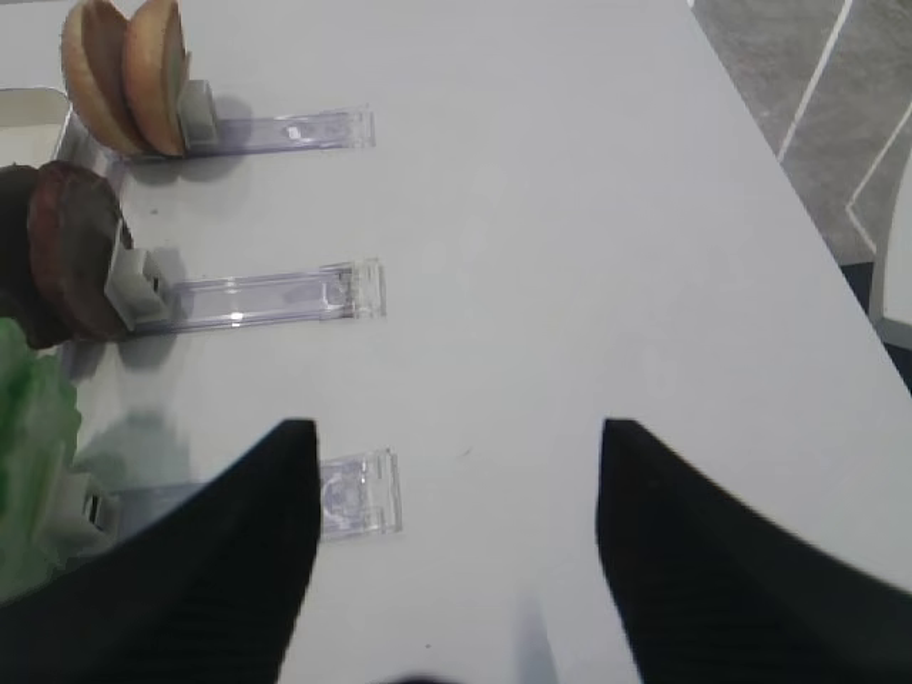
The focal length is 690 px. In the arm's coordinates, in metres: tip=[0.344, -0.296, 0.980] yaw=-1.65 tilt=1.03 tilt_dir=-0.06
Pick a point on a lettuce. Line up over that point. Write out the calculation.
Lettuce: pixel (29, 456)
Going straight down, the gripper lands at: (465, 675)
Gap right in the image ~ -0.144 m
Gap up in the image ~ 0.051 m
Image right, in the arm's axes = (cos(yaw), sin(yaw)) = (cos(-1.65), sin(-1.65)) = (-0.079, -0.997)
Image up, in the arm's axes = (-sin(yaw), cos(yaw)) = (0.997, -0.079)
Move = gap right * image right + gap up * image up = -0.144 * (-0.079, -0.997) + 0.051 * (0.997, -0.079) = (0.062, 0.140) m
New position = tip + move = (0.344, -0.296) + (0.062, 0.140) = (0.406, -0.156) m
Length of the move = sqrt(0.062**2 + 0.140**2) = 0.153 m
Lined up before moving (within 0.02 m)? 0.153 >= 0.02, so no
